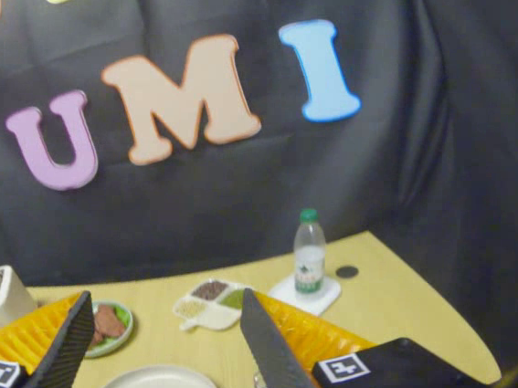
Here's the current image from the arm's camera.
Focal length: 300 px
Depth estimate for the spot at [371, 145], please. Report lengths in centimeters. 72.6 cm
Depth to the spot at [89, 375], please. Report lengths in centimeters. 39.6 cm
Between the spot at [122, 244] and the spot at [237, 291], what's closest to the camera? The spot at [237, 291]
